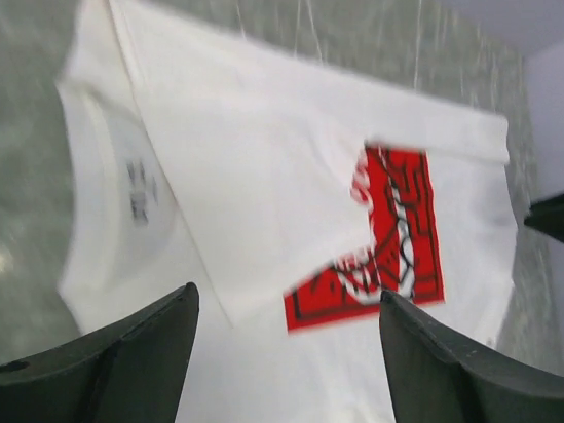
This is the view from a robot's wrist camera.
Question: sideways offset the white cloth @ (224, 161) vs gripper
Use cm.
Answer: 6.7 to the left

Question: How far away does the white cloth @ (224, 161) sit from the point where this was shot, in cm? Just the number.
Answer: 35.6

